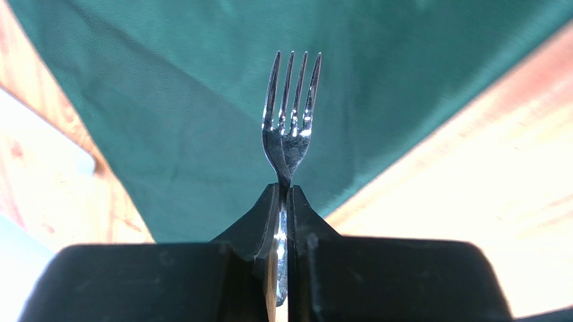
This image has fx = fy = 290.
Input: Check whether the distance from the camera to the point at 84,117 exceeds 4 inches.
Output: Yes
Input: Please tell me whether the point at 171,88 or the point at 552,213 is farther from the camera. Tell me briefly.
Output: Farther: the point at 171,88
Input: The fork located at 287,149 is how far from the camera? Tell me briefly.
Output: I'd say 5.1 inches.
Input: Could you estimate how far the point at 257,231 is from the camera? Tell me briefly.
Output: The point at 257,231 sits about 3.4 inches away.
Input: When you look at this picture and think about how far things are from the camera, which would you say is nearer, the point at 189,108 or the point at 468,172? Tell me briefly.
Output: The point at 468,172 is closer to the camera.
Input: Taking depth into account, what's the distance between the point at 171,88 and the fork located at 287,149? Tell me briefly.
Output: 4.5 inches or so.
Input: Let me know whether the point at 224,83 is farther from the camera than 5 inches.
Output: Yes
